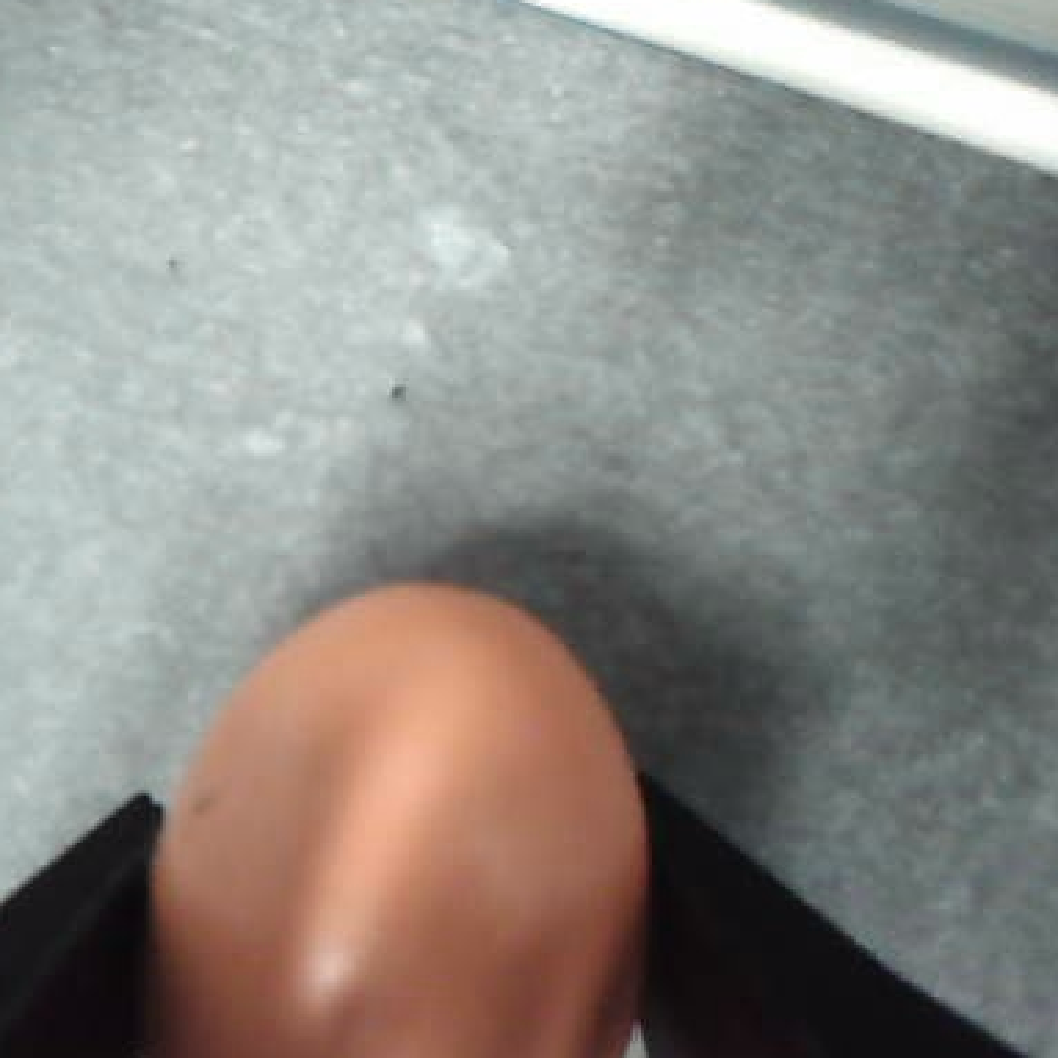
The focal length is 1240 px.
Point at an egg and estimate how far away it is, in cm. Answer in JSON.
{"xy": [399, 871], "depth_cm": 8.8}
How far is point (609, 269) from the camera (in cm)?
13.0
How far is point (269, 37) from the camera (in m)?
0.14
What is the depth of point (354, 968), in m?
0.09
